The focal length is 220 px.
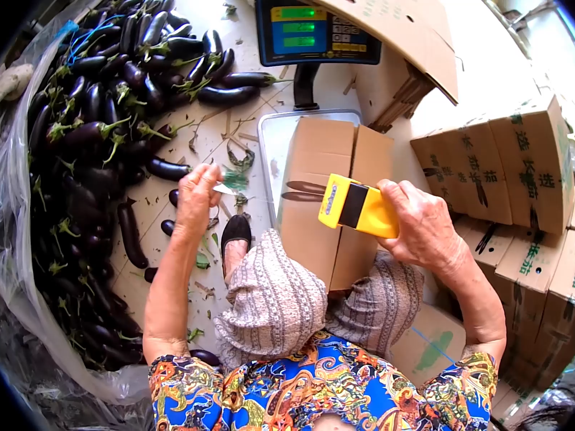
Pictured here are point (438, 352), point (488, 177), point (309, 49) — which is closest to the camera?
point (309, 49)

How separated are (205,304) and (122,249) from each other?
1.215 feet

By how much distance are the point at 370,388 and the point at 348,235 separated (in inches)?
9.62

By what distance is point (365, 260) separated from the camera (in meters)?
0.379

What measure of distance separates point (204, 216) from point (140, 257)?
46.9 cm

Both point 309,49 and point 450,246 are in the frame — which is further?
point 309,49

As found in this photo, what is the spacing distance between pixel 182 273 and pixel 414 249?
1.122ft

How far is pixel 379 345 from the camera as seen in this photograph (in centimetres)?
31.6

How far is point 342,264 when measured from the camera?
0.355 metres

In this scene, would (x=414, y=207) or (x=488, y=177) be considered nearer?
(x=414, y=207)

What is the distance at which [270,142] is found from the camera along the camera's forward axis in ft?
1.804

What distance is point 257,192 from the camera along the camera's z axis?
0.649m

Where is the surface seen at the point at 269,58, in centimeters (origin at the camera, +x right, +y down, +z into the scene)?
(-3.5, -28.6, 32.6)

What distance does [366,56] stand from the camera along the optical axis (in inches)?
13.32

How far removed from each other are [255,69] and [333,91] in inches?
10.68

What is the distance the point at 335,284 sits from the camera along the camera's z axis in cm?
35.7

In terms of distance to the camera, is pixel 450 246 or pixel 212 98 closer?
pixel 450 246

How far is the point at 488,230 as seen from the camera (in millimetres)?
483

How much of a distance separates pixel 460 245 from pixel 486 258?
0.390 m

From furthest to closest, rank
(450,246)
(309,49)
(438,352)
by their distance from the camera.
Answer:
(438,352) > (309,49) > (450,246)

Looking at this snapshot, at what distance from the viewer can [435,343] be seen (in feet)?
1.906

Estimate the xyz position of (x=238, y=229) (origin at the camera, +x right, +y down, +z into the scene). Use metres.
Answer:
(-0.142, 0.039, 0.627)

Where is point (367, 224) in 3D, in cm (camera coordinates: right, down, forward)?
(10.1, 1.1, 26.6)
